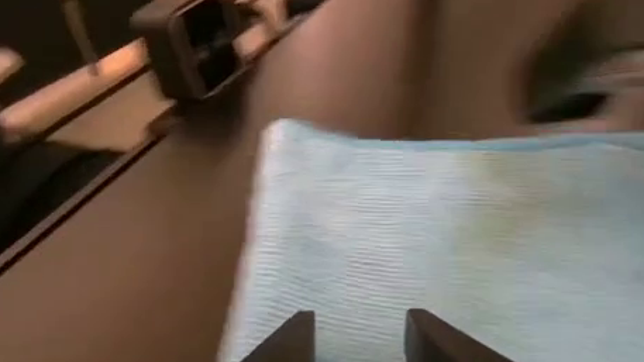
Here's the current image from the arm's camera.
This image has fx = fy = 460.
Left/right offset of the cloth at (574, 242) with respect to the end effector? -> right by 2.8 inches
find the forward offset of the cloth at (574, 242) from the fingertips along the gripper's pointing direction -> 1.5 inches
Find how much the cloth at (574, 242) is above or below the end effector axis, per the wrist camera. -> up by 0.3 inches
